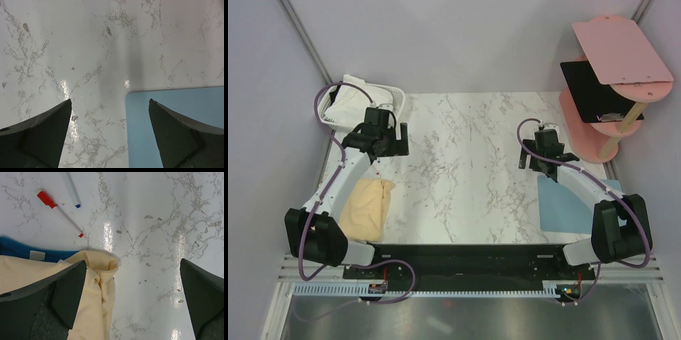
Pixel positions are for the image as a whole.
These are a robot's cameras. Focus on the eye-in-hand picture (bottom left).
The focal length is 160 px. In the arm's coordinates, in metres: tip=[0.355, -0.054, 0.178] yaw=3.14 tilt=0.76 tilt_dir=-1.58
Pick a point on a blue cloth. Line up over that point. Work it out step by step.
Blue cloth: at (14, 249)
Where the gripper would land: (133, 242)
Gap right in the image ≈ -0.224 m
Gap up in the image ≈ -0.011 m
Image right, in the arm's axes = (cos(yaw), sin(yaw)) = (cos(3.14), sin(3.14)) = (-1.000, 0.002)
Image up, in the arm's axes = (-sin(yaw), cos(yaw)) = (-0.002, -1.000)
Move = gap right × image right + gap up × image up = -0.224 × (-1.000, 0.002) + (-0.011) × (-0.002, -1.000) = (0.224, 0.011) m
Target = tip + move = (0.355, -0.054) + (0.224, 0.011) = (0.579, -0.043) m
Distance to move = √(0.224² + 0.011²) = 0.224 m
Lined up before the move (within 0.02 m)? 0.224 ≥ 0.02, so no
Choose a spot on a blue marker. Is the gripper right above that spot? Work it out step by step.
Blue marker: at (65, 176)
Where the gripper would land: (133, 242)
Gap right in the image ≈ -0.118 m
Gap up in the image ≈ 0.119 m
Image right, in the arm's axes = (cos(yaw), sin(yaw)) = (cos(3.14), sin(3.14)) = (-1.000, 0.002)
Image up, in the arm's axes = (-sin(yaw), cos(yaw)) = (-0.002, -1.000)
Move = gap right × image right + gap up × image up = -0.118 × (-1.000, 0.002) + 0.119 × (-0.002, -1.000) = (0.118, -0.119) m
Target = tip + move = (0.355, -0.054) + (0.118, -0.119) = (0.473, -0.173) m
Distance to move = √(0.118² + (-0.119)²) = 0.168 m
Lined up (within 0.02 m)? 0.168 ≥ 0.02, so no
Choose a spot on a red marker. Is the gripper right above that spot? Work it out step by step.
Red marker: at (58, 212)
Where the gripper would land: (133, 242)
Gap right in the image ≈ -0.134 m
Gap up in the image ≈ 0.057 m
Image right, in the arm's axes = (cos(yaw), sin(yaw)) = (cos(3.14), sin(3.14)) = (-1.000, 0.002)
Image up, in the arm's axes = (-sin(yaw), cos(yaw)) = (-0.002, -1.000)
Move = gap right × image right + gap up × image up = -0.134 × (-1.000, 0.002) + 0.057 × (-0.002, -1.000) = (0.134, -0.057) m
Target = tip + move = (0.355, -0.054) + (0.134, -0.057) = (0.489, -0.111) m
Distance to move = √(0.134² + (-0.057)²) = 0.146 m
Lined up (within 0.02 m)? 0.146 ≥ 0.02, so no
